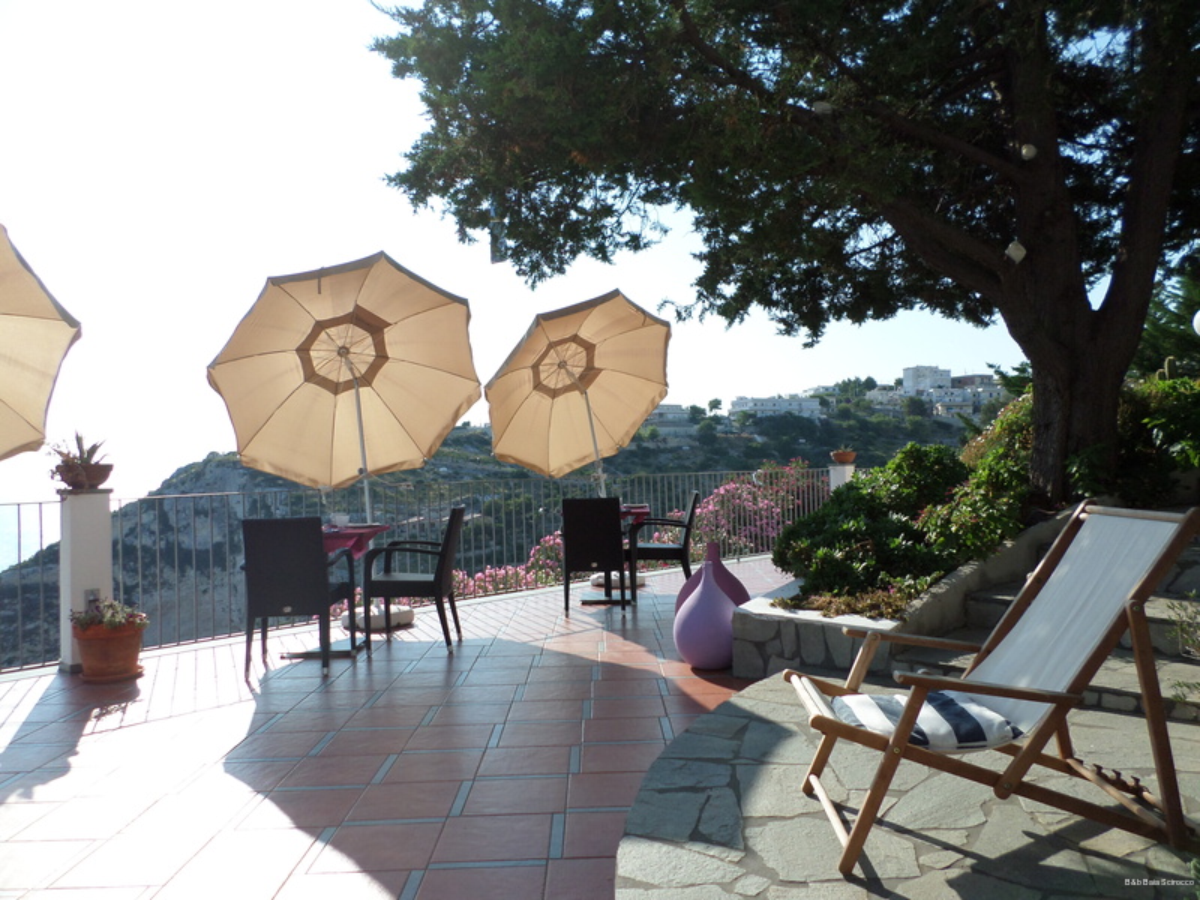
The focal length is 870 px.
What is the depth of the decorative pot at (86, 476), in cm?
522.5
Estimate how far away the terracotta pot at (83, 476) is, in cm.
522.5
